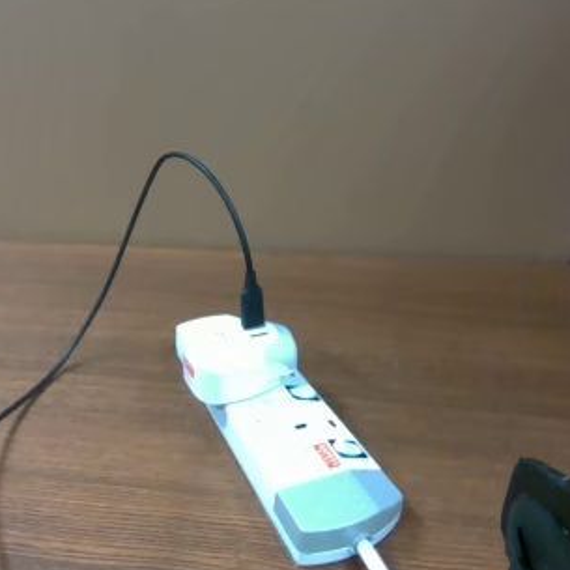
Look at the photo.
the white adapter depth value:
30.5 centimeters
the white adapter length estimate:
16.2 centimeters
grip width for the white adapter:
6.5 centimeters
